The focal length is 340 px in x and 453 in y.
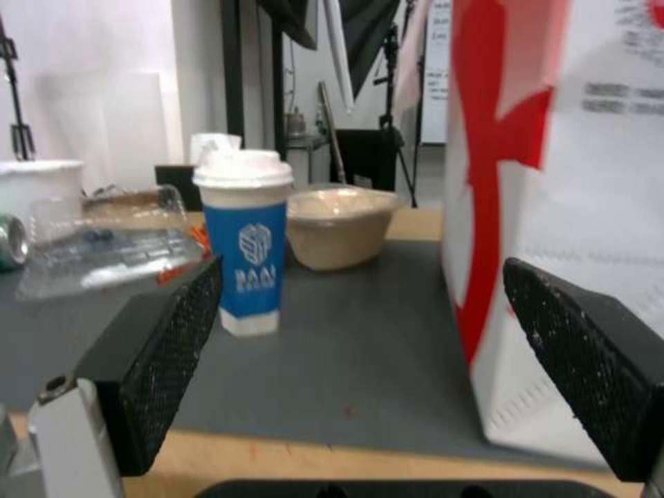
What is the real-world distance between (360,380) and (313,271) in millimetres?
211

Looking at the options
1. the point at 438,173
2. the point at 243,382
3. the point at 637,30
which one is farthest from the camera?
the point at 438,173

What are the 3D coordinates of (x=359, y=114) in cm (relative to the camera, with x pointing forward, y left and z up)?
(274.1, -20.0, 82.7)

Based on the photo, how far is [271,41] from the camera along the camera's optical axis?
130.0 cm

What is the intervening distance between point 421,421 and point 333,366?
82 millimetres

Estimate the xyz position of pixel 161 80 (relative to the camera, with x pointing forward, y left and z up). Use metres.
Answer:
(0.820, 0.427, 0.312)

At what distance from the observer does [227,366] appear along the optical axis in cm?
28.5

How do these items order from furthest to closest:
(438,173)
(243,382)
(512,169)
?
(438,173) → (243,382) → (512,169)

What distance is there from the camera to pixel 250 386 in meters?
0.263

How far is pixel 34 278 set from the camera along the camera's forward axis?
1.365ft

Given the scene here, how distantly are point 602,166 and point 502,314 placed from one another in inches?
2.86

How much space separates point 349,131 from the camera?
280.5 cm

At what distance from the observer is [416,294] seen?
1.323 feet

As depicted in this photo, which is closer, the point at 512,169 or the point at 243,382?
the point at 512,169

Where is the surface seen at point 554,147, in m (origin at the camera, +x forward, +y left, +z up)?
(0.158, -0.104, 0.036)

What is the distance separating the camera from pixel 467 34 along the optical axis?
0.268 metres

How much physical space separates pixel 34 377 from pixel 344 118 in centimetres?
269.6

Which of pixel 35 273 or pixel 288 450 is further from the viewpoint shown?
pixel 35 273

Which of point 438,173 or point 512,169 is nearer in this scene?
point 512,169

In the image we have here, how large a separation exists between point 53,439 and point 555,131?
19.4 centimetres

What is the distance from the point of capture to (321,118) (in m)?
2.788

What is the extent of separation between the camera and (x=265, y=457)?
20.7 cm

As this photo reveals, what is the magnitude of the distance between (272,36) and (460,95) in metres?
1.175
